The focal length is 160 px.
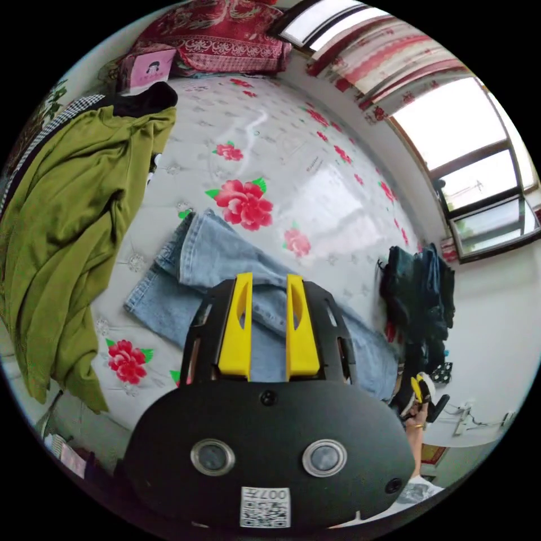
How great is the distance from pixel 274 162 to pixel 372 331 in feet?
2.390

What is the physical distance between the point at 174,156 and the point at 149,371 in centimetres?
53.0

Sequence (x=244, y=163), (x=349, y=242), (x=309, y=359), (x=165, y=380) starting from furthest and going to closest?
(x=349, y=242), (x=244, y=163), (x=165, y=380), (x=309, y=359)

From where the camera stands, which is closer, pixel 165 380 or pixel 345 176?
pixel 165 380

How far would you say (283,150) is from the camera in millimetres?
520

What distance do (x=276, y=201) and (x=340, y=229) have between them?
28.0cm

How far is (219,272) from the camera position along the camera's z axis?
0.299 meters

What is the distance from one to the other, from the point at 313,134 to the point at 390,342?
1196 mm

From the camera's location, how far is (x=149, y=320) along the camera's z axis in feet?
0.794

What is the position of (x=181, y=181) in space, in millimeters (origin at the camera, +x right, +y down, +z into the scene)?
(-226, -234, 321)

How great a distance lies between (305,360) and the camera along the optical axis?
0.064 m

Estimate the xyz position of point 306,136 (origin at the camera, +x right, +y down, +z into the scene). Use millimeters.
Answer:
(186, -736, 642)

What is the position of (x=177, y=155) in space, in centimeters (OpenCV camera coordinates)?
(-26.2, -33.2, 32.4)

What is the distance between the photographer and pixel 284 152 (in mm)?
521

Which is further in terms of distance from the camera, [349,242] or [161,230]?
[349,242]

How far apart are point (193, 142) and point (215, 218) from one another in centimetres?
30.6

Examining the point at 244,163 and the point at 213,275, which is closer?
the point at 213,275

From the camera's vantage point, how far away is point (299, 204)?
1.585 ft

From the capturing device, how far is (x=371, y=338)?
516 millimetres

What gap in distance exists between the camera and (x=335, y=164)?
2.253 feet

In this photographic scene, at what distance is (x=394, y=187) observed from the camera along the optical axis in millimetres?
1200

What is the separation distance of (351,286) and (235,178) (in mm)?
509

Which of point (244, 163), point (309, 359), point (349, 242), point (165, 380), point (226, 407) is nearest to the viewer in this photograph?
point (226, 407)
